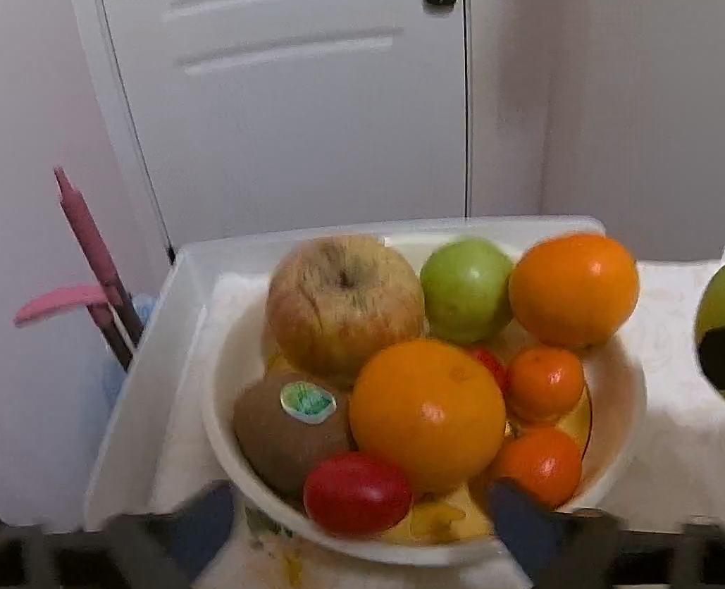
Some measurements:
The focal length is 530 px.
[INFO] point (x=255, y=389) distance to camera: 21 cm
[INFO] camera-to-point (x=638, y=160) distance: 74 cm
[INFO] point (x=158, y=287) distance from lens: 134 cm
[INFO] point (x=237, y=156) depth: 116 cm
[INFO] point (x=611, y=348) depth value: 23 cm
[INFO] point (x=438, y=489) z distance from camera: 17 cm
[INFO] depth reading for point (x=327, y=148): 116 cm
